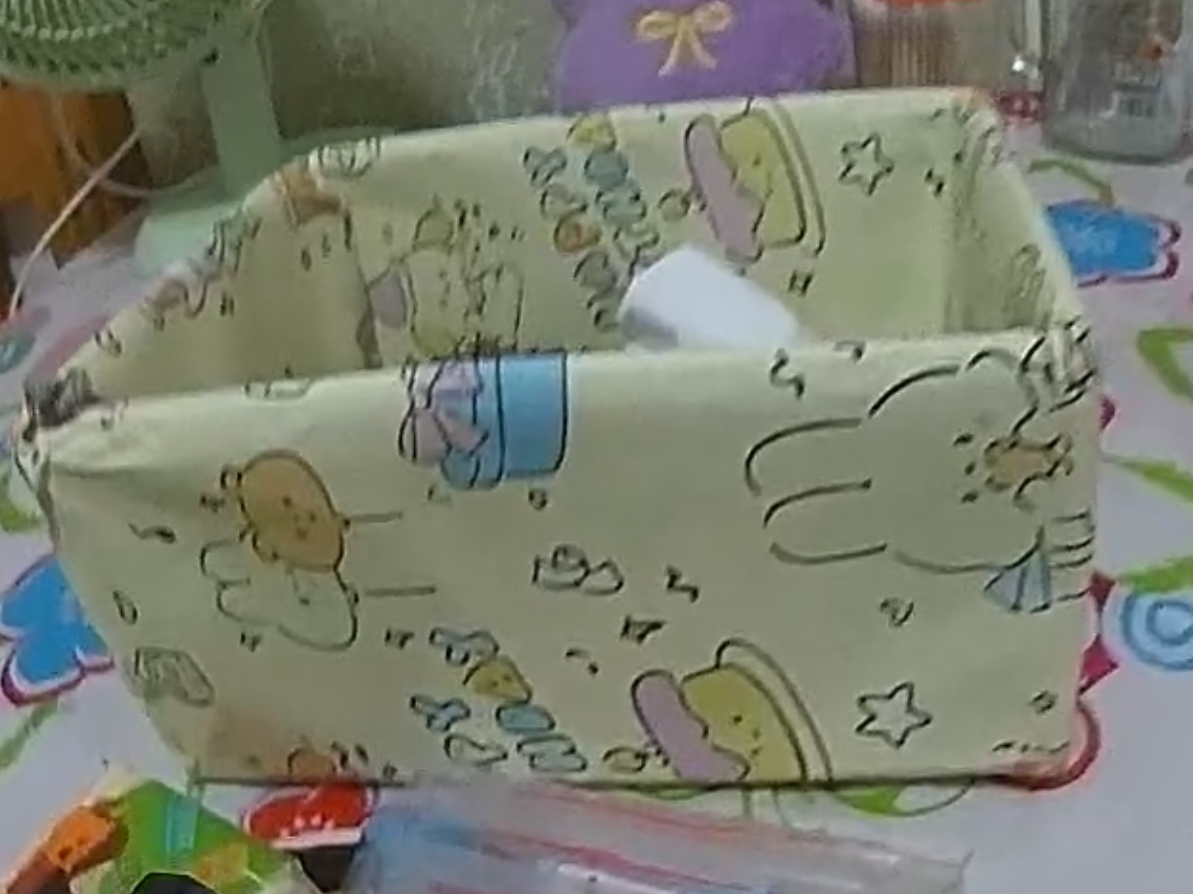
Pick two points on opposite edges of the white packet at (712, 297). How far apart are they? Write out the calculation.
Physical span: about 3.9 cm
Endpoints: (627, 293), (780, 301)
Apparent span = sqrt((780 - 627)^2 + (301 - 293)^2) = 153 px
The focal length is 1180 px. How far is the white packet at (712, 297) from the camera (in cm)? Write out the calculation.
Distance from the camera = focal length * physical span / apparent span = 1180 * 3.9 / 153 = 30.1 cm
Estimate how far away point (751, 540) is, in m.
0.191
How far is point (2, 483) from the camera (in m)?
0.386
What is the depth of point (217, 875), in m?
0.182
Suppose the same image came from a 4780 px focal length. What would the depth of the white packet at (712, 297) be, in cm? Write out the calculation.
Distance from the camera = focal length * physical span / apparent span = 4780 * 3.9 / 153 = 121.8 cm
